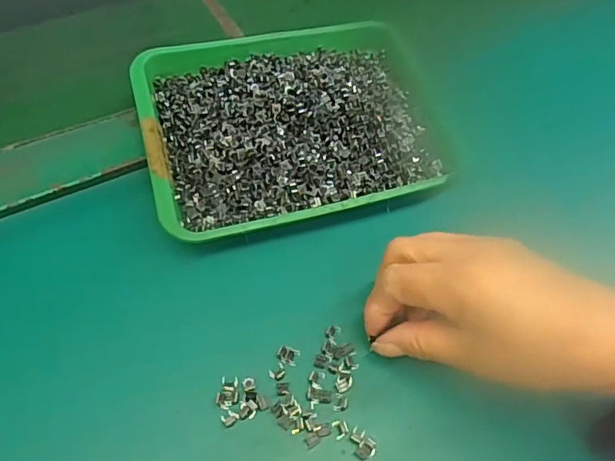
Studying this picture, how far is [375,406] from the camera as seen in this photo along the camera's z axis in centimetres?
27.8

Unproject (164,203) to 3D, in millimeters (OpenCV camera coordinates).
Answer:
(-89, -17, 318)

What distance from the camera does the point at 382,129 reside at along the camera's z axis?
0.361m

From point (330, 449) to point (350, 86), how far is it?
0.248m

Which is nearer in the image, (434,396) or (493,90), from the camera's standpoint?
(434,396)

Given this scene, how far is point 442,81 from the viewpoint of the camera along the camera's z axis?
97.0cm

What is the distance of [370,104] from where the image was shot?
366 mm

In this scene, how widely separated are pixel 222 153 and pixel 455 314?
0.185 meters

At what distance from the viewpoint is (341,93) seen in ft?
1.207

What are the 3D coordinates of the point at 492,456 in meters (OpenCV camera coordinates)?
(0.098, 0.119, 0.269)

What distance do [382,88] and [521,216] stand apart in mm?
620

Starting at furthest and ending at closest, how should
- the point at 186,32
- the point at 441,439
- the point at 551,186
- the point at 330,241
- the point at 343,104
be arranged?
the point at 551,186 → the point at 186,32 → the point at 343,104 → the point at 330,241 → the point at 441,439

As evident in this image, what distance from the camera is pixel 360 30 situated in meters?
0.423

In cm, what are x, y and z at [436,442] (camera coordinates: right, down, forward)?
(6.9, 11.3, 27.1)

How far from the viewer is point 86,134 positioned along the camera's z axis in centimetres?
36.4

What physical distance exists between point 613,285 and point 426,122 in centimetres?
43.4

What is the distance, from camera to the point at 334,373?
0.286 m

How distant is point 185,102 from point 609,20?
675 millimetres

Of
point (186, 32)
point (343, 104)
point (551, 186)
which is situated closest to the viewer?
point (343, 104)

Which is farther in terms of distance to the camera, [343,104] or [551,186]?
[551,186]

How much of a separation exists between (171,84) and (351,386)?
0.254 metres

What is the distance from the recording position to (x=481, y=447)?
10.69 inches

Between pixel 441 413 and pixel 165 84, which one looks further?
pixel 165 84
